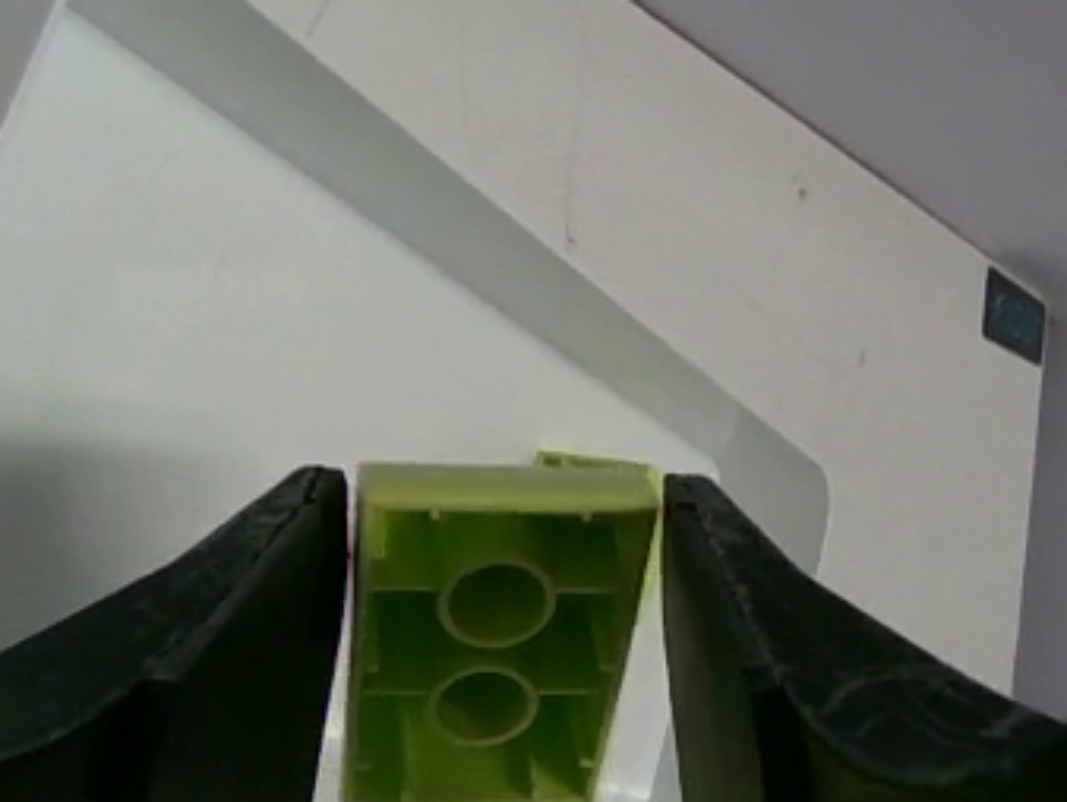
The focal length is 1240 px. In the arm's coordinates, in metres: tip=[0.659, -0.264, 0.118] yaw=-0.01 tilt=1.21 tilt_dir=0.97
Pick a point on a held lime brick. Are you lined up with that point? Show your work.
Held lime brick: at (500, 648)
Where the gripper would land, going straight down: (500, 498)
Offset right in the image ≈ -0.003 m
Offset up in the image ≈ -0.017 m
Image right, in the arm's axes = (cos(yaw), sin(yaw)) = (cos(-0.01), sin(-0.01)) = (1.000, -0.010)
Image up, in the arm's axes = (-sin(yaw), cos(yaw)) = (0.010, 1.000)
Move = offset right × image right + offset up × image up = -0.003 × (1.000, -0.010) + (-0.017) × (0.010, 1.000) = (-0.003, -0.017) m
Target = tip + move = (0.659, -0.264) + (-0.003, -0.017) = (0.656, -0.281) m
Length of the move = √((-0.003)² + (-0.017)²) = 0.017 m
Lined up (within 0.02 m)? 0.017 < 0.02, so yes
